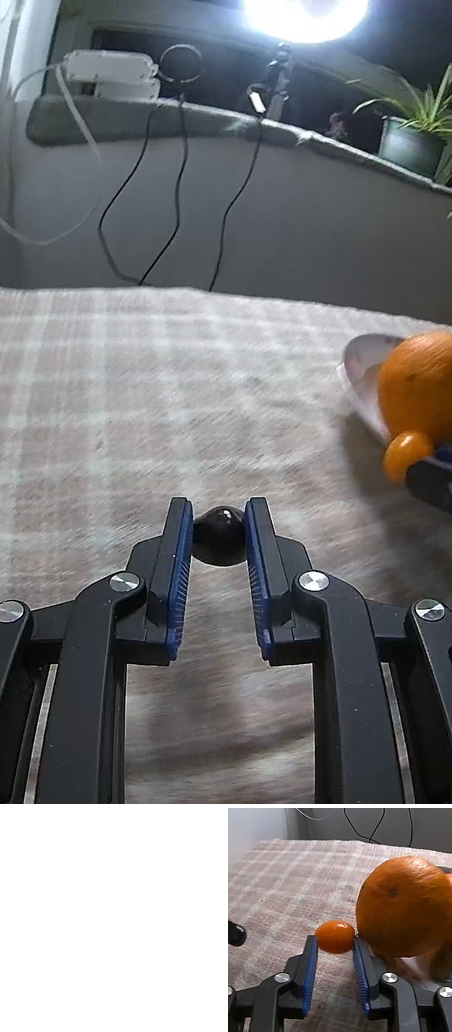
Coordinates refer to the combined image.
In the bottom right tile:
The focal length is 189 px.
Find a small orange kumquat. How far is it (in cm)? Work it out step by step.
Position in the image: (336, 937)
Edge pixels: (317, 938), (354, 935)
Apparent span = √((354 − 317)² + (938 − 935)²) = 37 px
Real span ≈ 2.5 cm
Distance = focal length × real span / apparent span = 189 × 2.5 / 37 = 12.8 cm
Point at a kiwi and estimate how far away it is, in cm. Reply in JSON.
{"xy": [444, 964], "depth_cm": 12.8}
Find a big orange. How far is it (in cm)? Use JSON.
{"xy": [402, 906], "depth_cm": 10.5}
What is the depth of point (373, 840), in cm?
59.9
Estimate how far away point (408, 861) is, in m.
0.115
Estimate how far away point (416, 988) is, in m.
0.072
